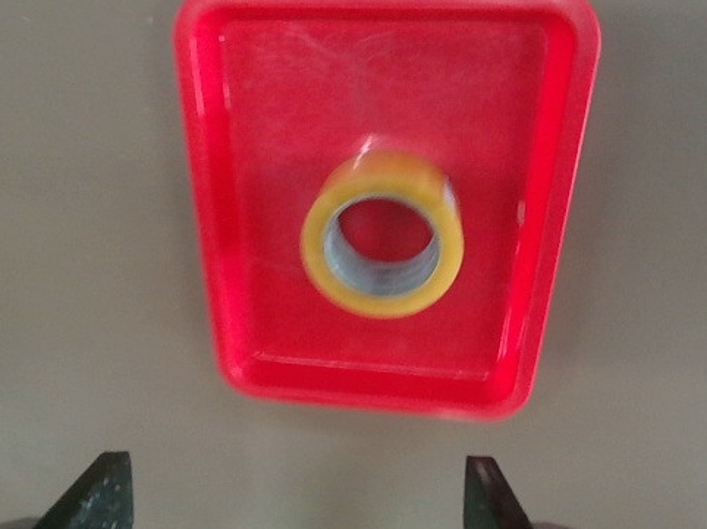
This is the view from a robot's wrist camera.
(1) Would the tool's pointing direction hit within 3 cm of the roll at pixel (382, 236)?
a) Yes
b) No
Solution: b
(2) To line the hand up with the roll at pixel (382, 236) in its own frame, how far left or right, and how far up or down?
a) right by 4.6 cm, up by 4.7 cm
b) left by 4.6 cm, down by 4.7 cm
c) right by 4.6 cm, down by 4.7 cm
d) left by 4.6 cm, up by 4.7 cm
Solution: a
